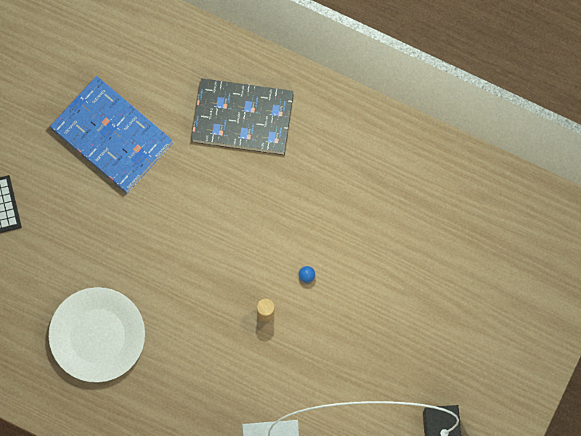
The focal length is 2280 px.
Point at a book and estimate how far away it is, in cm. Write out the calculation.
Location: (111, 134)
Opposite edges: (72, 101), (149, 167)
Apparent span = sqrt((149 - 72)^2 + (167 - 101)^2) = 101 px
Real span ≈ 24.5 cm
Distance from the camera = focal length * real span / apparent span = 2280 * 24.5 / 101 = 553.1 cm
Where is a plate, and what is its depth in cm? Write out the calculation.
Location: (96, 334)
Opposite edges: (54, 356), (139, 313)
Apparent span = sqrt((139 - 54)^2 + (356 - 313)^2) = 95 px
Real span ≈ 22.2 cm
Distance from the camera = focal length * real span / apparent span = 2280 * 22.2 / 95 = 532.8 cm
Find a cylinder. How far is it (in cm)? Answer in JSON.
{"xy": [265, 309], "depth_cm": 525.0}
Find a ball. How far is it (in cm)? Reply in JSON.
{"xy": [306, 274], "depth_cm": 531.3}
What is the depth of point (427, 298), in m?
5.34
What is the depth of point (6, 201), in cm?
537.1
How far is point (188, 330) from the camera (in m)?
5.32
